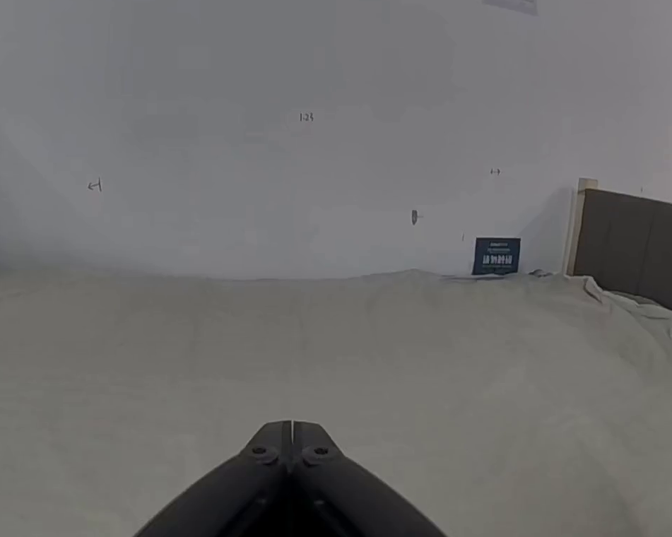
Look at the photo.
Relative to the camera, the spot at 249,256 sits at a depth of 118.8 cm.
In this image, the depth of the spot at 616,314 is roughly 86.5 cm.
The 3D distance between the spot at 222,520 and the spot at 616,314 comes to 108.9 cm.
Of the spot at 499,109 and the spot at 429,459, the camera is closer to the spot at 429,459.
